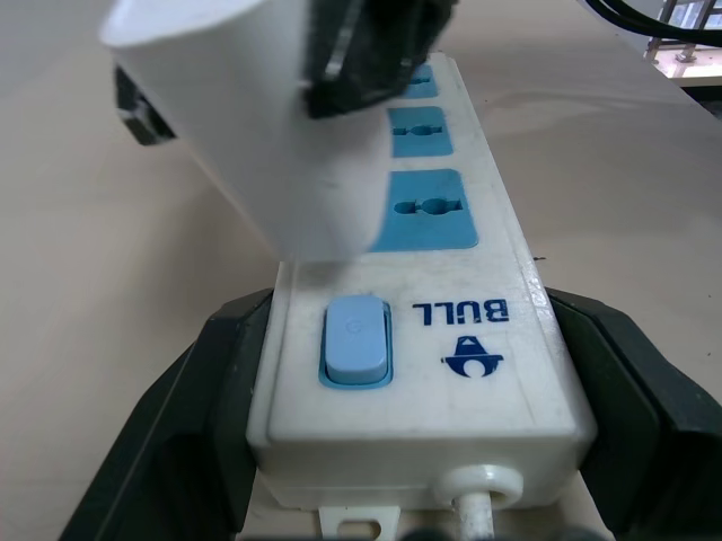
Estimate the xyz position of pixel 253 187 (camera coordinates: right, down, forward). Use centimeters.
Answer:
(-1.6, -1.2, 6.4)

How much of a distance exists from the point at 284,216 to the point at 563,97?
0.208 m

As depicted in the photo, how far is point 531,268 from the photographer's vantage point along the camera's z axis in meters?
0.094

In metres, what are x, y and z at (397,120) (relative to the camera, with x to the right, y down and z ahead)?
(0.012, -0.050, 0.145)

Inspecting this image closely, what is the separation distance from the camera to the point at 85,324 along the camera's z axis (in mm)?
133

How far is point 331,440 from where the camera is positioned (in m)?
0.069

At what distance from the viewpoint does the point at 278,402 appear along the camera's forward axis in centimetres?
7.4

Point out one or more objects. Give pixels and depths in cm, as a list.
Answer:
- small logo (472, 355): 7.7 cm
- pale blue switch (355, 339): 7.7 cm
- charger (266, 125): 5.7 cm

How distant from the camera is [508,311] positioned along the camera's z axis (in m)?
0.085

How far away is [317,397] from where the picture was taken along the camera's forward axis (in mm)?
73

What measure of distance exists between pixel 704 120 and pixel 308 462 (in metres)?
0.239

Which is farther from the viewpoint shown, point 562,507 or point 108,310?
point 108,310

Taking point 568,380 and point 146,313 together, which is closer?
point 568,380

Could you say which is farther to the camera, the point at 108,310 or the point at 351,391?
the point at 108,310

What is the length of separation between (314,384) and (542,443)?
0.037m

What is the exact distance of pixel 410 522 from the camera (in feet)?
0.295

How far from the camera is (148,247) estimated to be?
0.157 metres

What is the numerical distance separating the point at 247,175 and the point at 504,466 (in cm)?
6.2
